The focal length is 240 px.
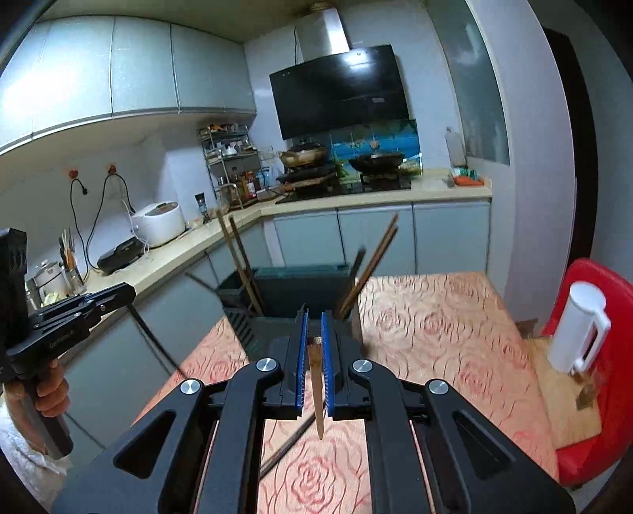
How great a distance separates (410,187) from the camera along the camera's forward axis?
1092mm

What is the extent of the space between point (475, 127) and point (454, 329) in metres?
1.127

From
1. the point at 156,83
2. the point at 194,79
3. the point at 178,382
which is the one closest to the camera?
the point at 178,382

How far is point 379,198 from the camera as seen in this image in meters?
1.072

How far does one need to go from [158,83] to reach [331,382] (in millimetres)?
1430

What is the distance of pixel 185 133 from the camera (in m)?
1.218

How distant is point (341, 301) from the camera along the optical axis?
34.7cm

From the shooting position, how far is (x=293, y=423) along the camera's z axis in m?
0.290

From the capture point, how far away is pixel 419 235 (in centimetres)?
107.4

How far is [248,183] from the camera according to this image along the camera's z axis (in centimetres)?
158.2

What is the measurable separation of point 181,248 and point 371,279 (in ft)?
2.533

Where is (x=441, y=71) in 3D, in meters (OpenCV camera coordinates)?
(0.814, -1.206, 1.046)

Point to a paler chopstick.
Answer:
(319,403)

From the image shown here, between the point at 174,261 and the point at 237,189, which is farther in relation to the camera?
the point at 237,189

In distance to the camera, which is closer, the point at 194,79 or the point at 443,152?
the point at 194,79

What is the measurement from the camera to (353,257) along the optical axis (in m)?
1.255

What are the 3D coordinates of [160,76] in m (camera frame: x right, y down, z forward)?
(-0.799, -0.946, 0.794)

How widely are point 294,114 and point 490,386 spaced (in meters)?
1.689
